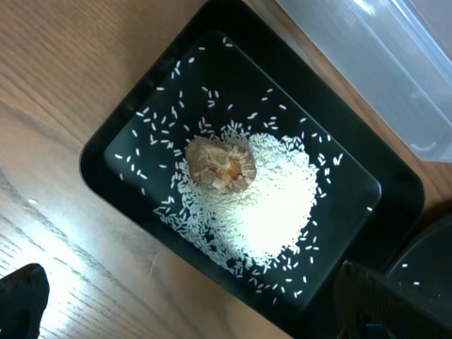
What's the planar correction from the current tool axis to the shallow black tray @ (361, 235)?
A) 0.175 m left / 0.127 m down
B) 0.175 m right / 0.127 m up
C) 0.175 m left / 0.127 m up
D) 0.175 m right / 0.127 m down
D) 0.175 m right / 0.127 m down
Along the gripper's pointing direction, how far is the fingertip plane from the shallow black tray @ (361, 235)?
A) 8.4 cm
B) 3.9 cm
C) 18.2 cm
C) 18.2 cm
